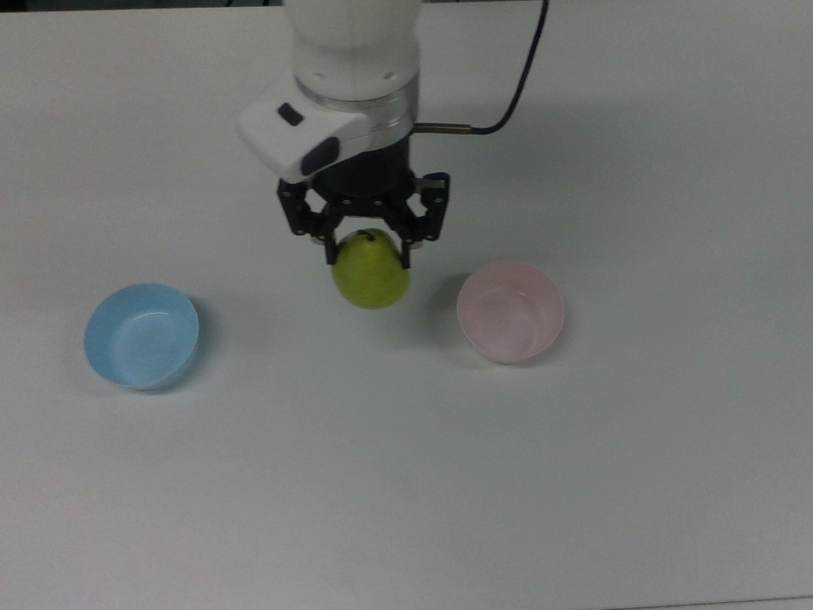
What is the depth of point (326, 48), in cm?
49.1
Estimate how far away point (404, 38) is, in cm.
50.6
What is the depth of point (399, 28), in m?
0.489
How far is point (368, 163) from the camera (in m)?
0.575
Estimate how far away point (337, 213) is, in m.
0.649
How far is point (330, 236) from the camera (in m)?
0.696
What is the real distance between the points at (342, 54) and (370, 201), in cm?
16.9
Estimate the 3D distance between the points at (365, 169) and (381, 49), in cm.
10.7
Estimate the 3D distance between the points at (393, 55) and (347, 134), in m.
0.061
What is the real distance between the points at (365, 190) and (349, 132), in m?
0.073
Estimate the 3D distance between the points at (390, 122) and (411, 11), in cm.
8.0
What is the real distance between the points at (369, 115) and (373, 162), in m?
0.051
